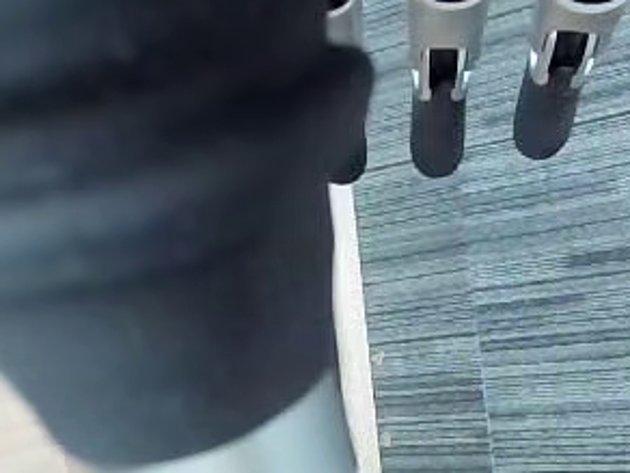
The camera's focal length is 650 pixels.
(1) What is the Euclidean distance between point (562, 363) and point (443, 113)? Measure in metres. Reply in plain English.
Solution: Best guess: 0.454 m.
(2) closer to camera: point (443, 113) or point (505, 130)? Reply in plain English.
Solution: The closer one is point (443, 113).
(3) Could you estimate how far point (117, 320) is from the camera? Measure in metres. Reply in plain English.
Solution: Its depth is about 0.046 m.
